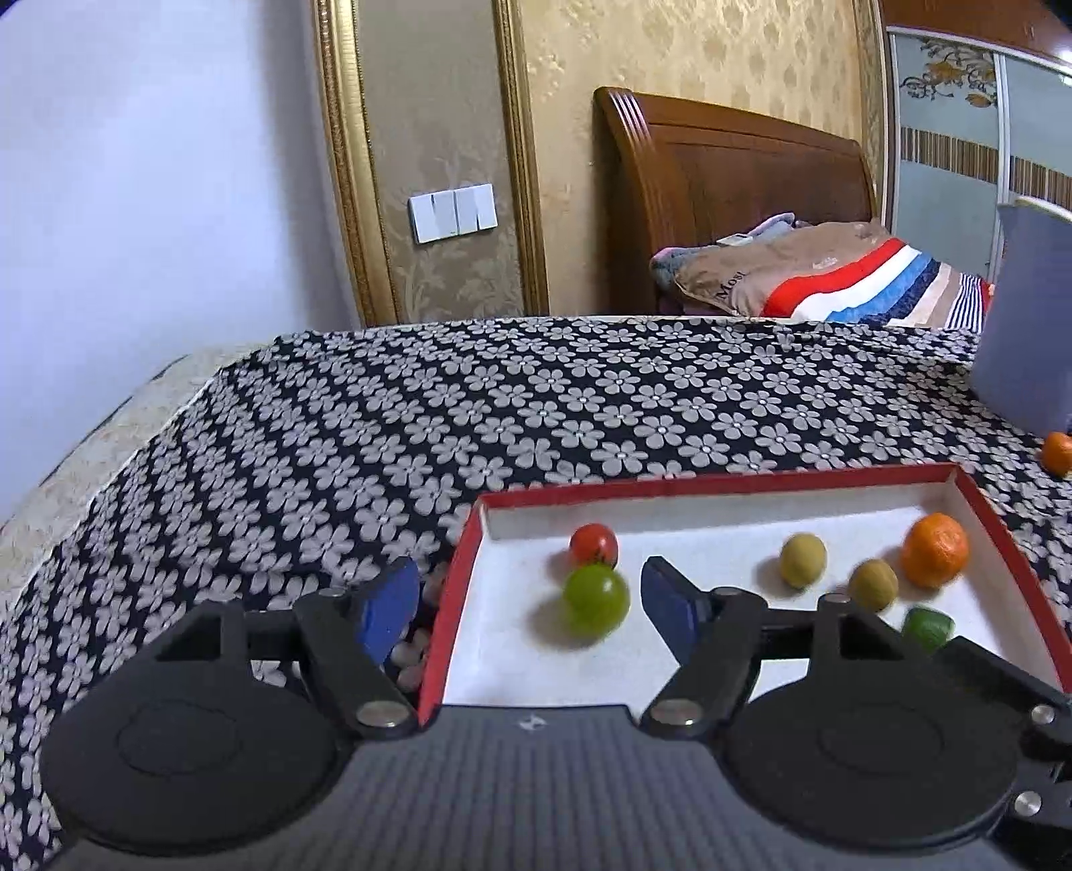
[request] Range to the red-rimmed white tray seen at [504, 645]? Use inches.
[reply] About 9.0in from the camera.
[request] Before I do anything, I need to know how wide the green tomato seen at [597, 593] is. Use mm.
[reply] My estimate is 30mm.
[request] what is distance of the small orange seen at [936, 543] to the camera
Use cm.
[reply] I'd say 20.1cm.
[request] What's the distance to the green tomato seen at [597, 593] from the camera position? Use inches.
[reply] Looks like 8.5in.
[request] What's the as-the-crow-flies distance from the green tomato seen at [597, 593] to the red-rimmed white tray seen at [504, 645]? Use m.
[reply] Best guess: 0.053m.
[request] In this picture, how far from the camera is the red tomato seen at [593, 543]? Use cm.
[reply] Looks like 24.8cm.
